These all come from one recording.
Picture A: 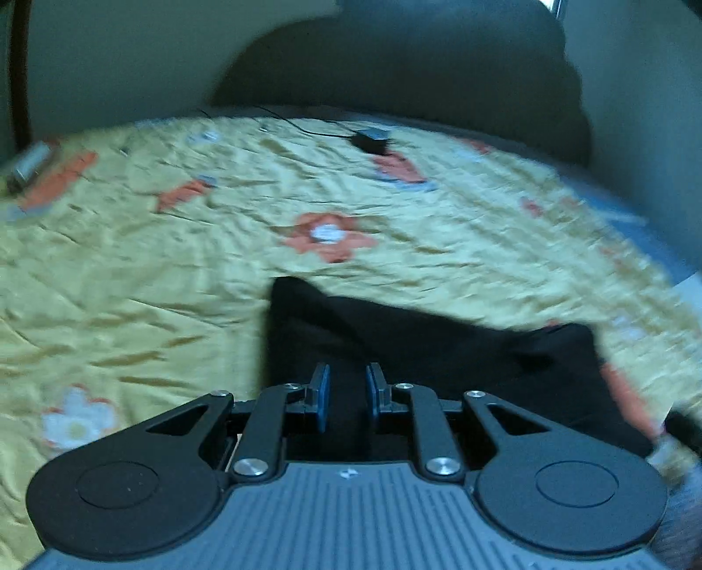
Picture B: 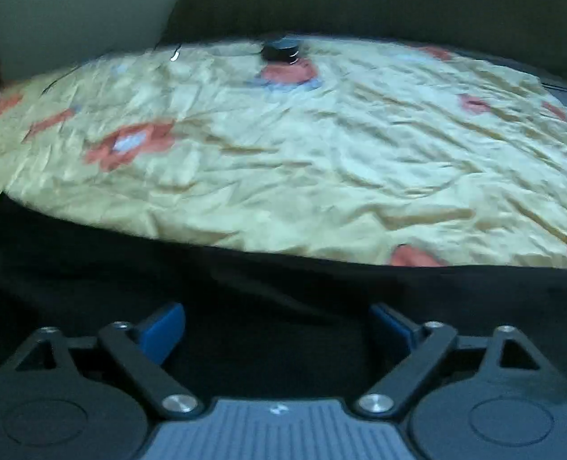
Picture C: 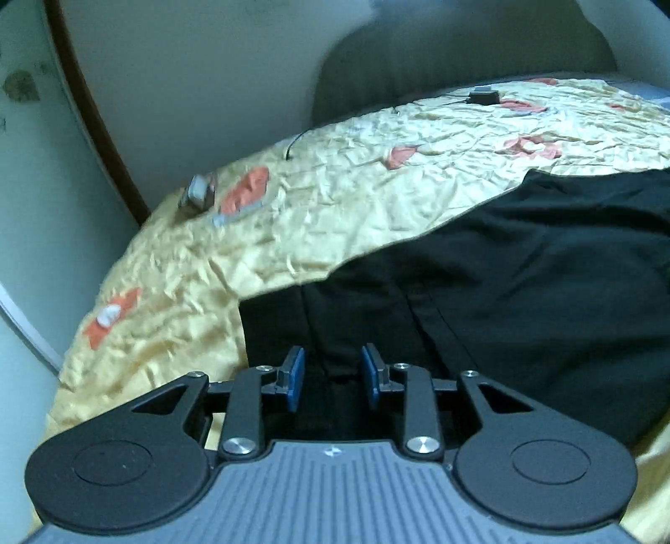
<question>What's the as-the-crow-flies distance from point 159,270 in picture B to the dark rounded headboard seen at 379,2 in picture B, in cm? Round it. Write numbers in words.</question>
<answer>One hundred sixteen centimetres</answer>
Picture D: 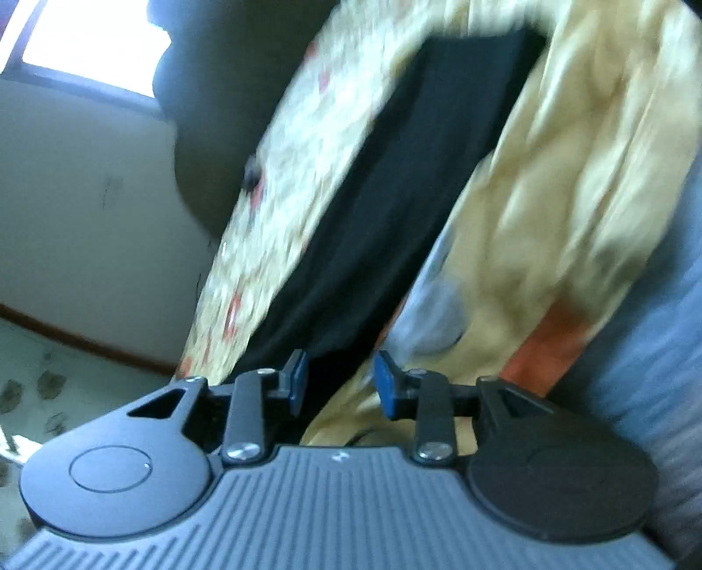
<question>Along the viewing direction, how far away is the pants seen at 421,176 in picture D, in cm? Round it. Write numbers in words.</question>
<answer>Twenty centimetres</answer>
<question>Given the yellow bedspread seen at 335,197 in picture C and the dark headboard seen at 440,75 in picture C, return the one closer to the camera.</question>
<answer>The yellow bedspread</answer>
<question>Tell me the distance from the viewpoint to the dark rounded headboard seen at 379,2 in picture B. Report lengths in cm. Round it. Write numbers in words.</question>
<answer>Ninety-one centimetres</answer>
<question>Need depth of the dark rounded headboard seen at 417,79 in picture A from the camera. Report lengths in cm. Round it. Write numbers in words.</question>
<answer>One hundred three centimetres</answer>
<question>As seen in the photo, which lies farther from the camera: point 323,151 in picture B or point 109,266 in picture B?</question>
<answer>Point 323,151 in picture B</answer>
